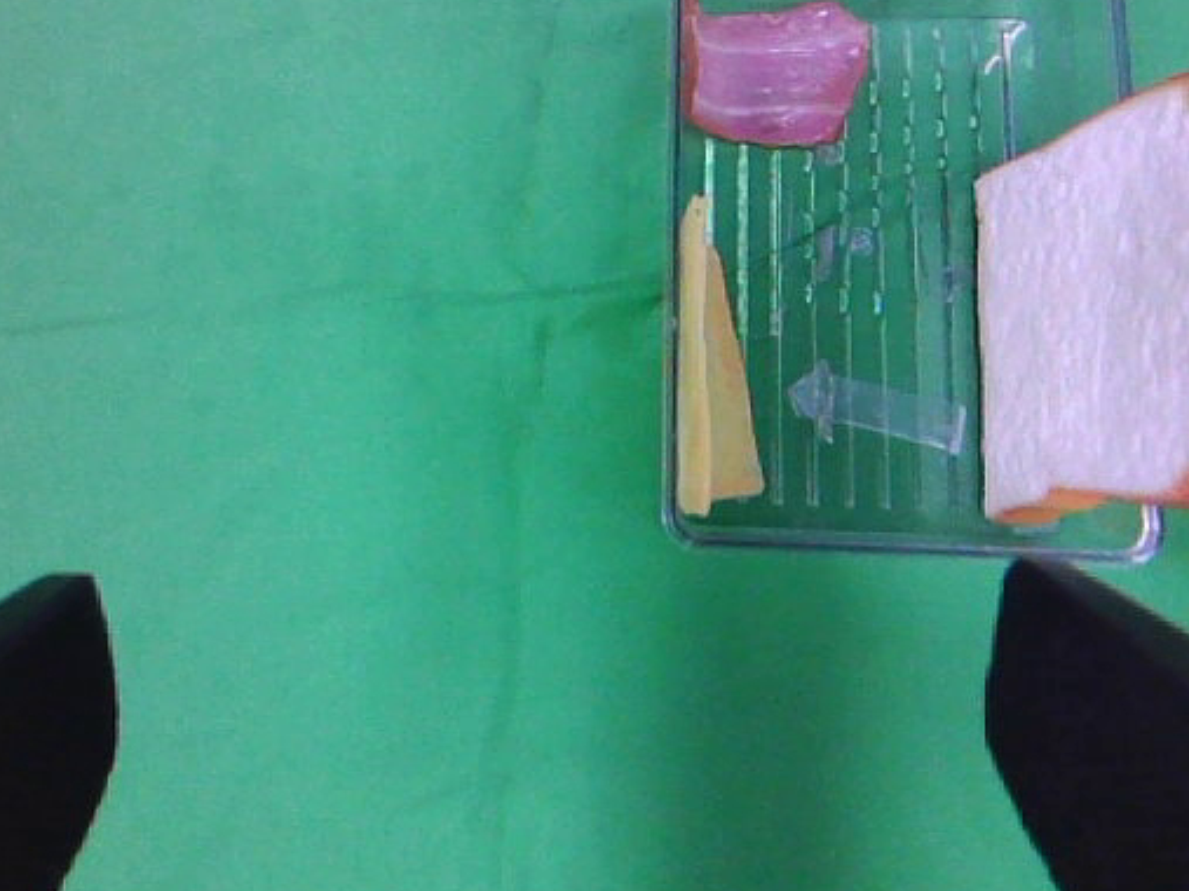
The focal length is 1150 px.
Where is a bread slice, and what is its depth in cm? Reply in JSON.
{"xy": [1140, 273], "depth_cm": 29.1}
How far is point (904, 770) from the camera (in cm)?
34.9
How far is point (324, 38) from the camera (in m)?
0.397
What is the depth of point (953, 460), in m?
0.363
